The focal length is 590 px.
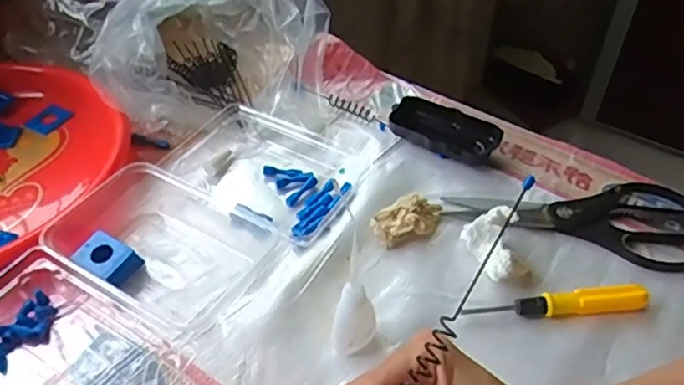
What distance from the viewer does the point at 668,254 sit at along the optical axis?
0.504 metres

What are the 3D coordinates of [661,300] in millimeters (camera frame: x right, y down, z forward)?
(255, 87, 468)

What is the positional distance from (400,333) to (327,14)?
0.379m

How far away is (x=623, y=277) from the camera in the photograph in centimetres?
48.2

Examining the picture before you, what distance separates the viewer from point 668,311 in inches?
18.25

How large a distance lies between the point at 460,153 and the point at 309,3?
0.780ft

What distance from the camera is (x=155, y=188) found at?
22.06 inches

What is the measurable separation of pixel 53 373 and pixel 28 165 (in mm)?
243

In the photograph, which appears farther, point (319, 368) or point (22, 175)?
point (22, 175)

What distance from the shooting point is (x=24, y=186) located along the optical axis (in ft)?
1.781

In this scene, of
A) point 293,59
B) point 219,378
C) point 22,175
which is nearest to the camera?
point 219,378

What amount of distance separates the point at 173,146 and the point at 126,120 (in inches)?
2.07

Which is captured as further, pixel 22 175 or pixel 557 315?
pixel 22 175

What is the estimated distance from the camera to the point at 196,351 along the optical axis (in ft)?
1.391

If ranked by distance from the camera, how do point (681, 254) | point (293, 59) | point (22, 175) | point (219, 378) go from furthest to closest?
point (293, 59), point (22, 175), point (681, 254), point (219, 378)

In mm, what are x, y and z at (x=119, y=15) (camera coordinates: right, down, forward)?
(-223, -178, 590)

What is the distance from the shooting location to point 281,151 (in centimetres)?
58.6

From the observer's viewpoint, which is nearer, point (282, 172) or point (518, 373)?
point (518, 373)

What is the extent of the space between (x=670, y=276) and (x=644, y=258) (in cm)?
2.6

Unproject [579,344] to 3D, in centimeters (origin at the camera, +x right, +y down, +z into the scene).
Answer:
(17.5, 11.2, 43.1)

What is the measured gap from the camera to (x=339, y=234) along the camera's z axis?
1.668 ft

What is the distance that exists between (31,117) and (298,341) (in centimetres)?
40.9

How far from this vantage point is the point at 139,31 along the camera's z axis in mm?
580
